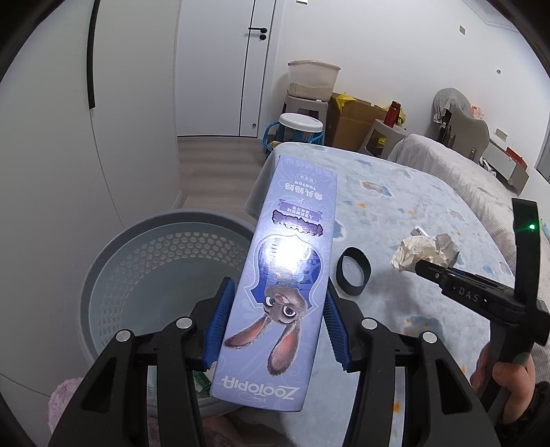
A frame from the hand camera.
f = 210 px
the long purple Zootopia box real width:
43 mm
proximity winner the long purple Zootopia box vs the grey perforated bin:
The long purple Zootopia box
